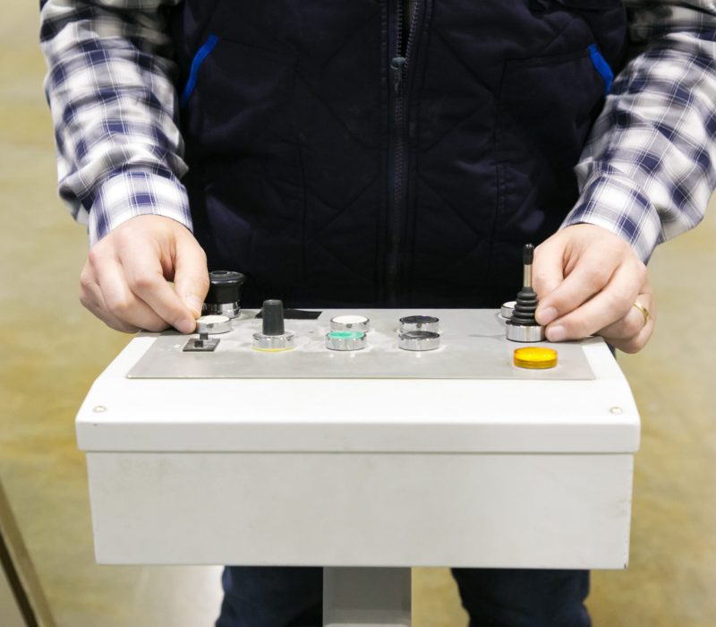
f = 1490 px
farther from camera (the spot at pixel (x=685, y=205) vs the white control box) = spot at pixel (x=685, y=205)
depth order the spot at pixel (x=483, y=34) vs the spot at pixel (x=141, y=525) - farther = spot at pixel (x=483, y=34)
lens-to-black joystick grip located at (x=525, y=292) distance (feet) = 4
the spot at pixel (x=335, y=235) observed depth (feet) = 5
